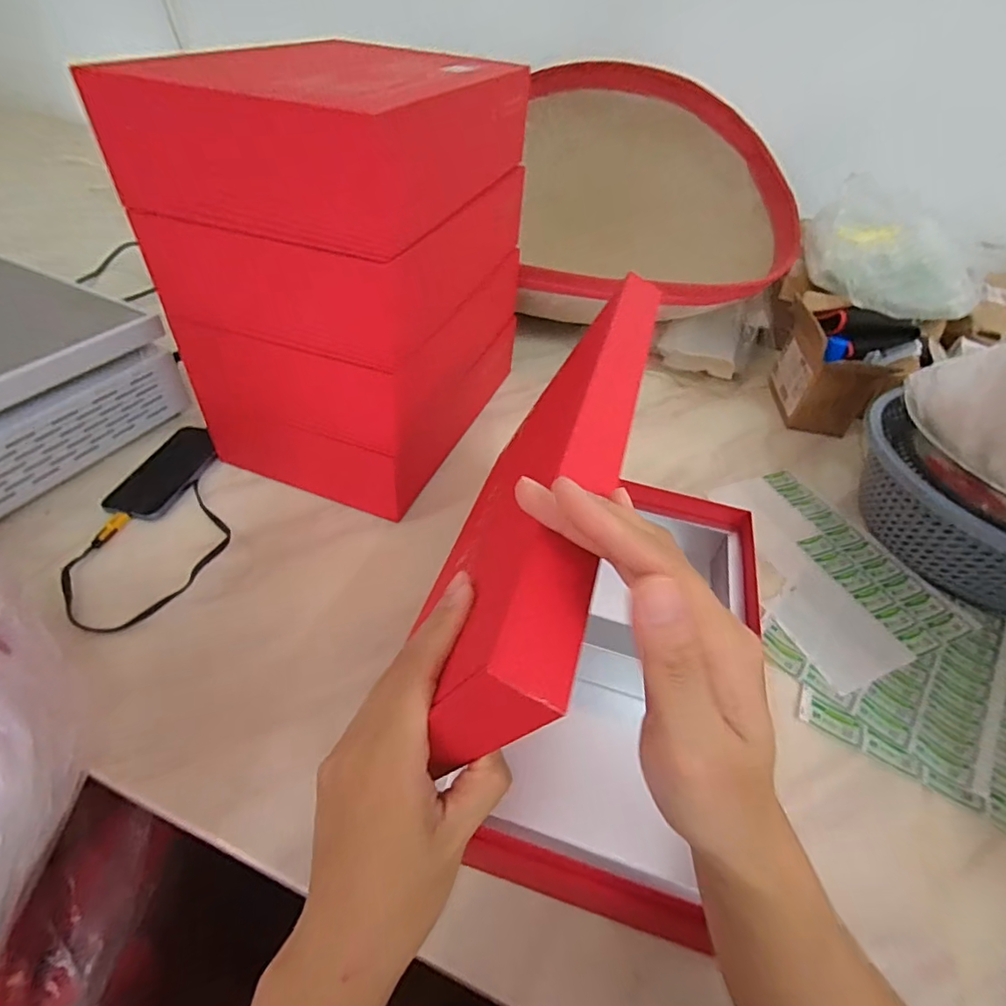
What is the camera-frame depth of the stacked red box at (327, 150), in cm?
48.9
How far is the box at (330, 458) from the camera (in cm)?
68.3
